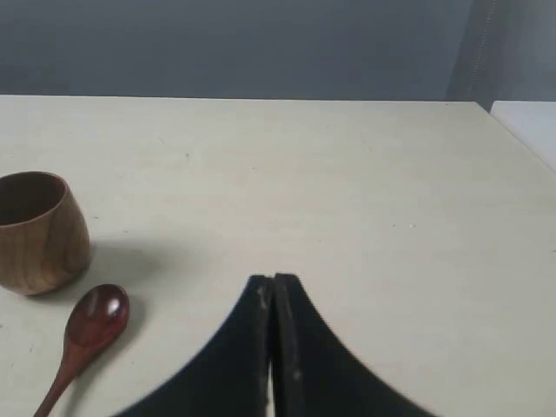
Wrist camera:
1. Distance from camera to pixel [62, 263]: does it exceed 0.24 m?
yes
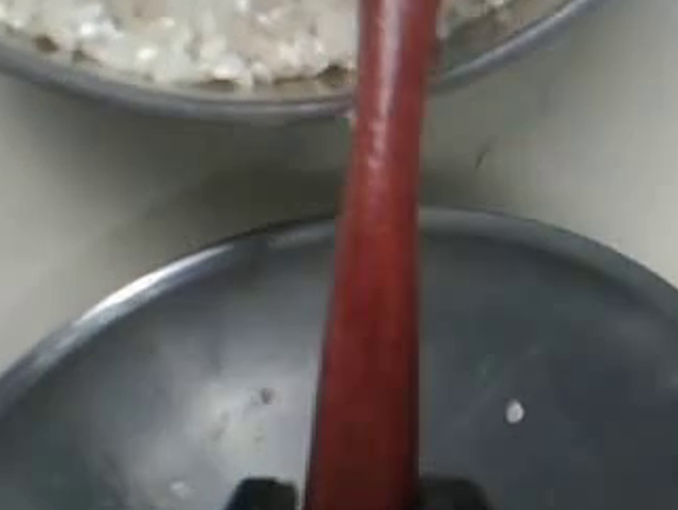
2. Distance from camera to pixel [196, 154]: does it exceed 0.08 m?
yes
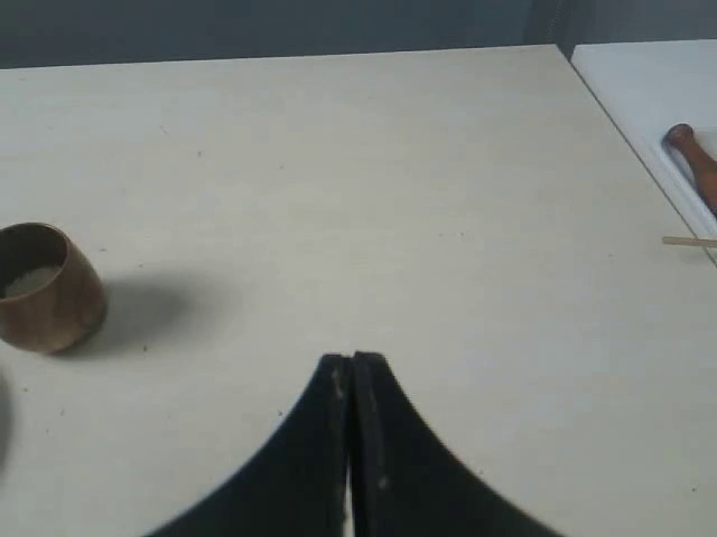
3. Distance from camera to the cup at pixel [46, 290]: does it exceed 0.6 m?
no
